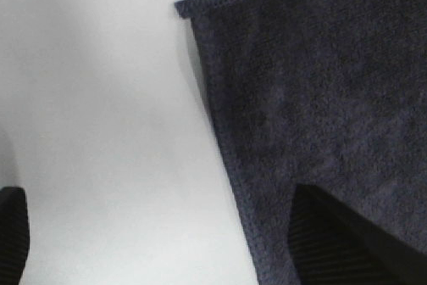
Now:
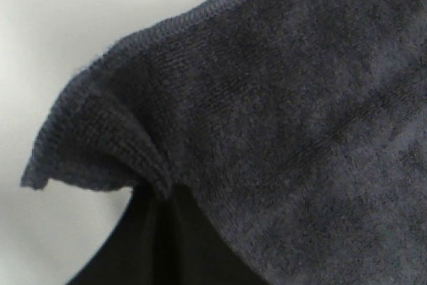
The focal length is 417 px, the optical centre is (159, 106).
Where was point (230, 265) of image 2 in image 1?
on the gripper
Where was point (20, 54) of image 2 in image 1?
out of view
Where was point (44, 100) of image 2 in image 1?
out of view
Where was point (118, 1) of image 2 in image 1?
out of view
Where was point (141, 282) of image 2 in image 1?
on the gripper
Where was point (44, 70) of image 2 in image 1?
out of view
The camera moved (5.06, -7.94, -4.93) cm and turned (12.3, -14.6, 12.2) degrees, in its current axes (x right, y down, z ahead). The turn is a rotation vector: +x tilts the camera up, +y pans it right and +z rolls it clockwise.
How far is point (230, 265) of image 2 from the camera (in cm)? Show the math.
In image 1: it moves with the camera, so can't triangulate
Depth ≈ 7.8 cm
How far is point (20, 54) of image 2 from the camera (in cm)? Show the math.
In image 1: out of view, so can't triangulate
Depth ≈ 19.4 cm
